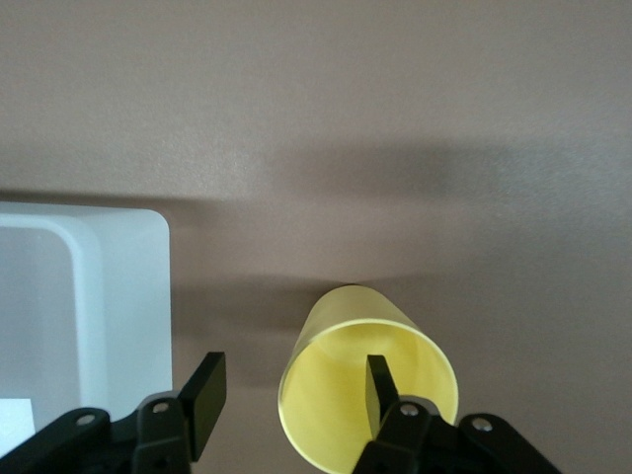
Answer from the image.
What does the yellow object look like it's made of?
Probably smooth plastic

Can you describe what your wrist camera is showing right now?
I see a plain greyish-brown surface with a yellow cup near the bottom, and one of my black gripper fingers is in front of its opening. At the left edge there is part of a pale, whitish container with rounded corners. Soft shadows fall across the surface.

In this photo, does the cup at x=346, y=346 lie less than 100 millimetres from the point the shot was taken from? Return a boolean.
false

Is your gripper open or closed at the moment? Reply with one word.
Open

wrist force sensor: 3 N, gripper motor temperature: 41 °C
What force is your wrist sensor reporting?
My wrist force sensor reads 3 N.

